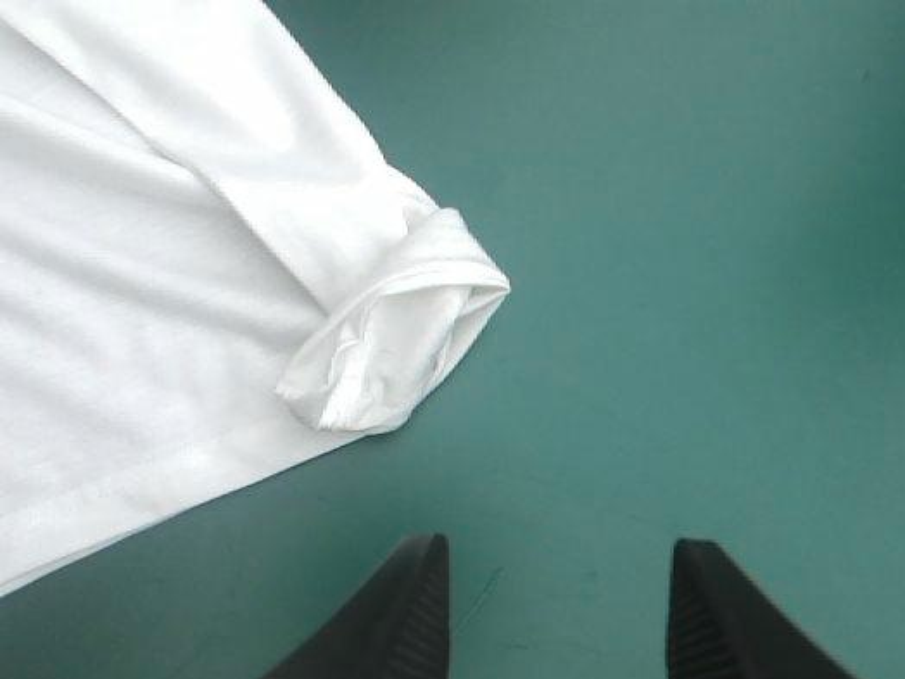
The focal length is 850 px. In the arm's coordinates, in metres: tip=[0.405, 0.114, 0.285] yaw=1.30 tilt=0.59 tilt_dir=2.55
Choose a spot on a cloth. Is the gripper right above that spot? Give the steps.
Cloth: pixel (235, 298)
Spot straight below the gripper: (438, 565)
Offset right in the picture: about -0.076 m
Offset up in the picture: about 0.092 m
Picture right, in the arm's axes = (cos(yaw), sin(yaw)) = (cos(1.30), sin(1.30)) = (0.267, 0.964)
Picture up, in the arm's axes = (-sin(yaw), cos(yaw)) = (-0.964, 0.267)
Move = offset right * picture right + offset up * picture up = -0.076 * (0.267, 0.964) + 0.092 * (-0.964, 0.267) = (-0.109, -0.049) m
New position = tip + move = (0.405, 0.114) + (-0.109, -0.049) = (0.296, 0.065) m
Length of the move = sqrt((-0.109)^2 + (-0.049)^2) = 0.120 m
Lined up (within 0.02 m)? 0.120 >= 0.02, so no
